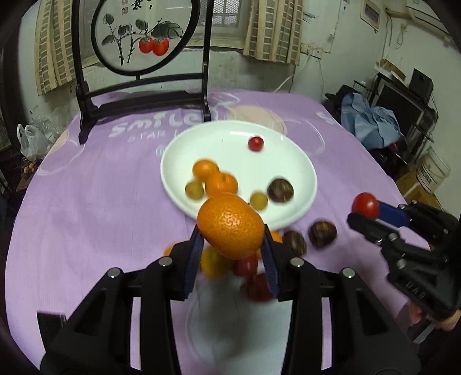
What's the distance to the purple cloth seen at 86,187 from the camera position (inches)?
9.4 inches.

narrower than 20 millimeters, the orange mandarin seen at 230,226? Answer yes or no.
No.

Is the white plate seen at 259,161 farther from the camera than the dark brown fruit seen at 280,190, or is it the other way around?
The white plate.

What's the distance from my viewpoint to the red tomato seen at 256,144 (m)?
0.331 meters.

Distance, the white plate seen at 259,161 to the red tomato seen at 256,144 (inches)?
1.4 inches.

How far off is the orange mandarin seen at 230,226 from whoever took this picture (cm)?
9.2 centimeters.

